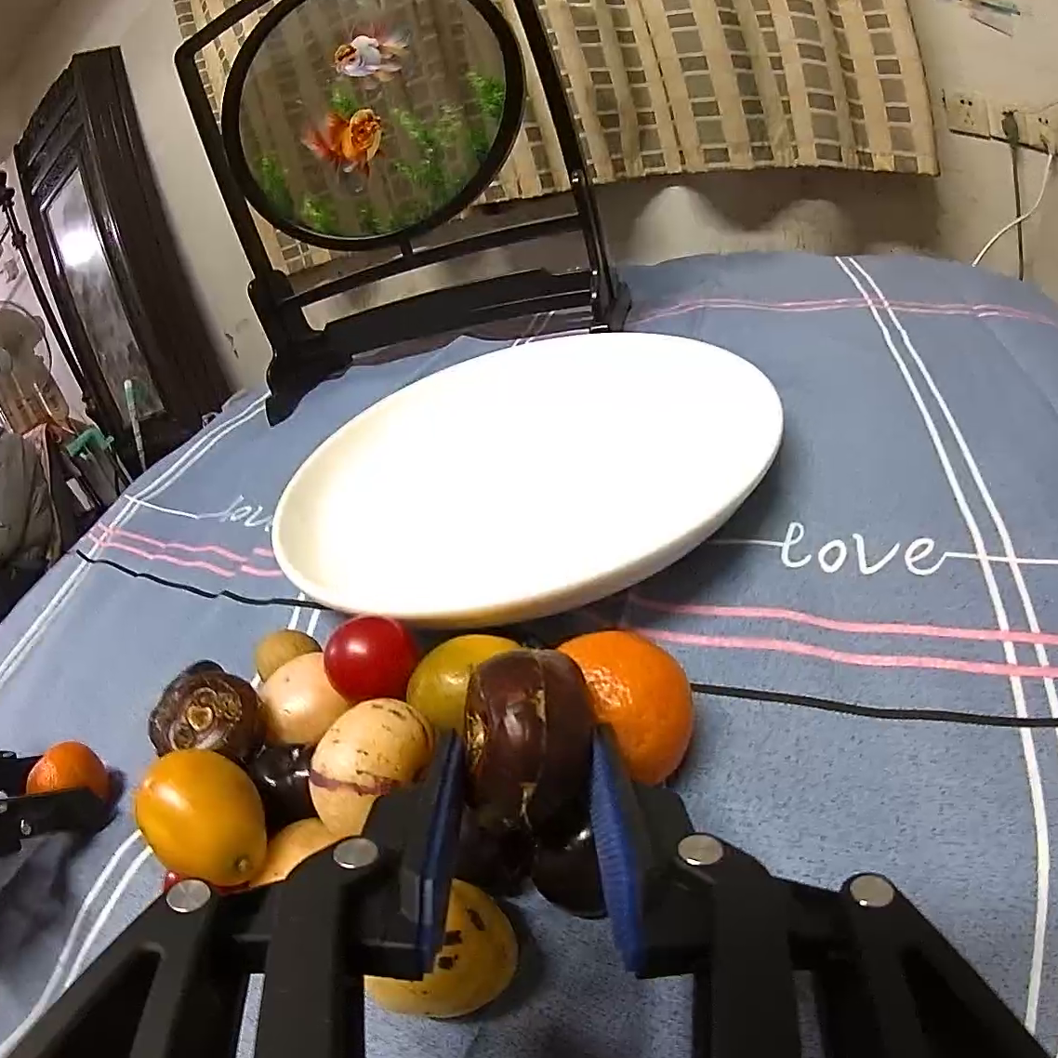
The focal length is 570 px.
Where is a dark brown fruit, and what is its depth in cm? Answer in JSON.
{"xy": [529, 720], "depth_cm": 10.7}
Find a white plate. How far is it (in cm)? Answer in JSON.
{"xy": [529, 480], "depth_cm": 28.4}
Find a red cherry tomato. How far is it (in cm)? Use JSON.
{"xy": [369, 652], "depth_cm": 17.6}
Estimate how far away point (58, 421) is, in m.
1.592
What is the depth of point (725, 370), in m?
0.275
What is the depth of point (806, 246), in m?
0.811
